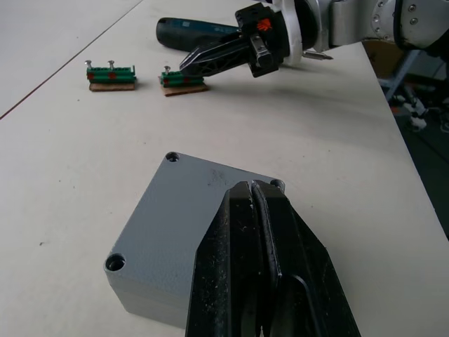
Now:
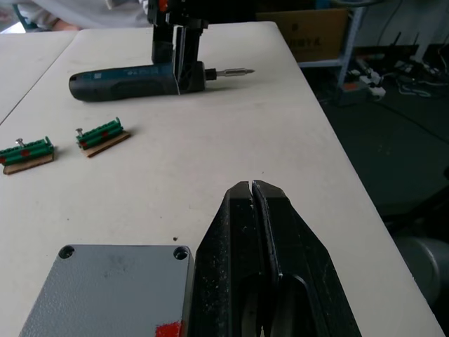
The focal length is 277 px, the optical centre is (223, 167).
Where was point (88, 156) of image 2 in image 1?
[166, 95]
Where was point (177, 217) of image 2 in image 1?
[246, 166]
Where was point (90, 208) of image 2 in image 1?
[166, 139]
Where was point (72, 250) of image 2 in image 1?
[177, 157]
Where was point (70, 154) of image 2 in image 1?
[150, 89]
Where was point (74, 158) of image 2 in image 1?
[152, 93]
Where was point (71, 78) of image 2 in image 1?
[160, 21]
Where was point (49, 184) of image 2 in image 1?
[129, 109]
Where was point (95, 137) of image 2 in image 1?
[178, 79]
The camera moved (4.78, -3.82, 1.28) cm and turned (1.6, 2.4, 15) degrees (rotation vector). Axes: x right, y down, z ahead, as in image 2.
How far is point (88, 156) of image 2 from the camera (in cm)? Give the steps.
Match in image 1: (166, 95)
Lens distortion: small
Corrected for the turn = (166, 95) rotated by (-1.6, -2.4, -15) degrees = (138, 121)
Parallax in x = 138 − 88 = 50 px
Pixels from centre = 138 − 223 = -85 px
Depth = (focal length × move right − pixels from centre × move ahead) ÷ parallax = (277 × 4.78 − (-85) × 1.28) ÷ 50 = (1324.06 − (-108.8)) ÷ 50 = 1432.86 ÷ 50 = 28.7 cm
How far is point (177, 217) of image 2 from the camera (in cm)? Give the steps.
Match in image 1: (246, 166)
Lens distortion: small
Corrected for the turn = (246, 166) rotated by (-1.6, -2.4, -15) degrees = (234, 169)
Parallax in x = 234 − 177 = 57 px
Pixels from centre = 234 − 223 = 11 px
Depth = (focal length × move right − pixels from centre × move ahead) ÷ parallax = (277 × 4.78 − 11 × 1.28) ÷ 57 = (1324.06 − 14.08) ÷ 57 = 1309.98 ÷ 57 = 23.0 cm
